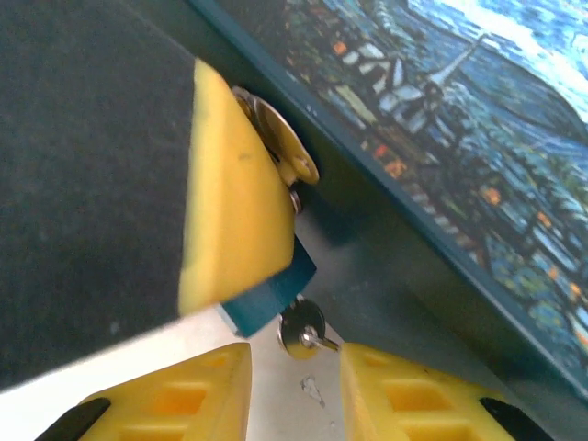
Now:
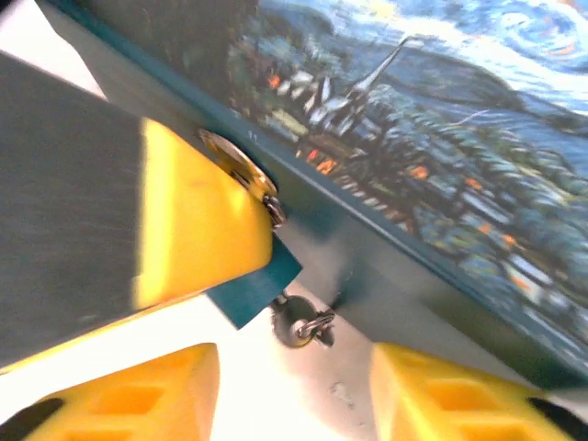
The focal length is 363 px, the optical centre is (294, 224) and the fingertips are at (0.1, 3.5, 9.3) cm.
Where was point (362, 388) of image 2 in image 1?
[333, 386]
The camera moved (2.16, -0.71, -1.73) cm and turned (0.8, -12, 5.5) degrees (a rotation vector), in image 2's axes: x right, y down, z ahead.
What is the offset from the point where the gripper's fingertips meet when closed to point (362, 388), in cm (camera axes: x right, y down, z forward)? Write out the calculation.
Match in image 1: (333, 386)
Lens distortion: small
With the camera's turn undone = (333, 386) rotated by (-0.8, 12, -5.5) degrees = (430, 392)
Parallax in x = 430 - 362 = 68 px
Pixels from centre = 430 - 294 = 136 px
Depth = (focal length × move right - pixels from centre × move ahead) / parallax = (363 × 2.16 - 136 × (-1.73)) / 68 = (784.08 - (-235.28)) / 68 = 1019.36 / 68 = 15.0 cm
Right of the camera = (x - centre x) × depth / focal length = (362 - 294) × 15.0 / 363 = 2.8 cm
Down from the camera = (y - centre y) × depth / focal length = (388 - 224) × 15.0 / 363 = 6.8 cm
From the fingertips = (right, down, depth) - fingertips = (2.8, 6.8, 15.0) - (0.1, 3.5, 9.3) = (2.7, 3.3, 5.7) cm
Between the fingers? no
